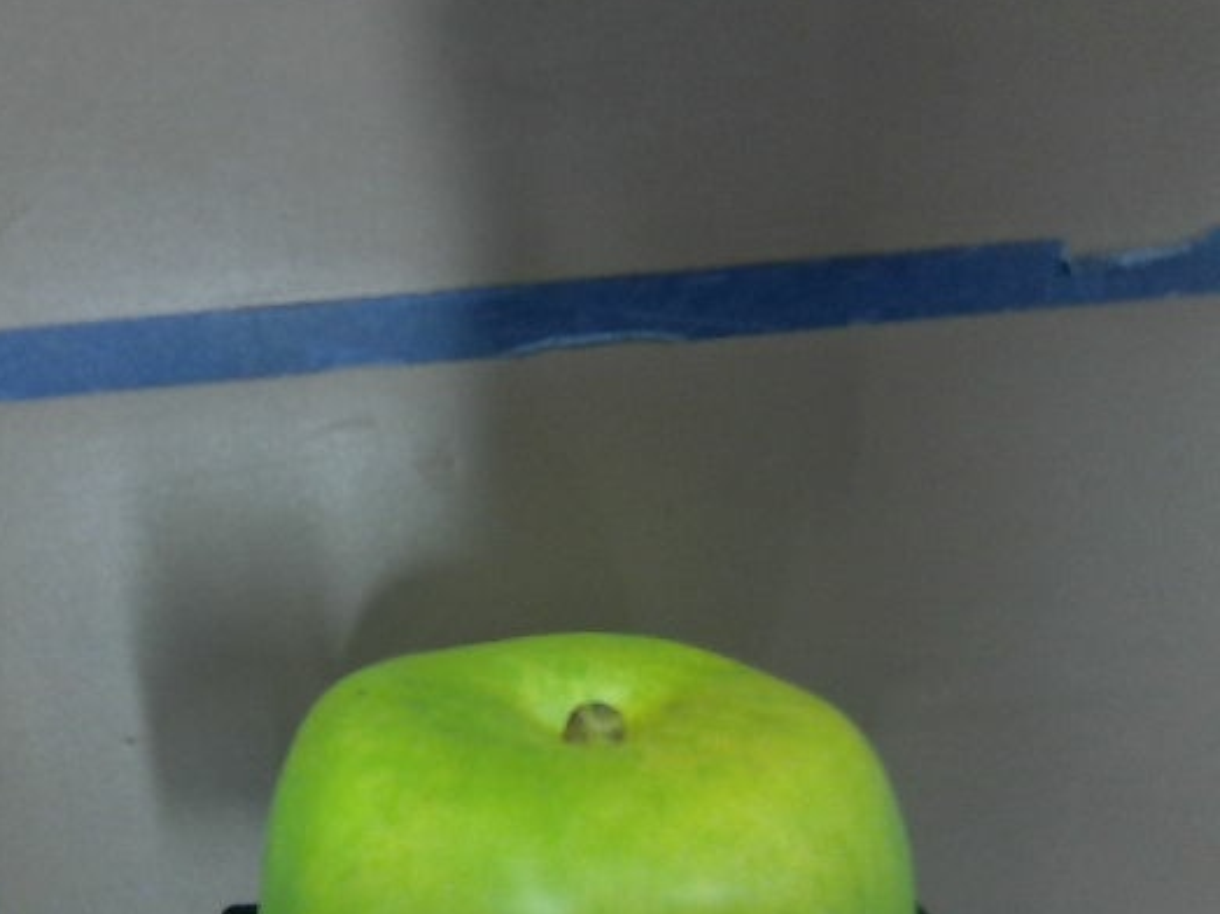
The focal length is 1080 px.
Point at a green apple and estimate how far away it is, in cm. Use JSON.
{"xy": [596, 870], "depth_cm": 10.7}
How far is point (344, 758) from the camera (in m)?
0.12
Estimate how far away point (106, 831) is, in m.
0.17
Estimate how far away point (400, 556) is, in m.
0.16
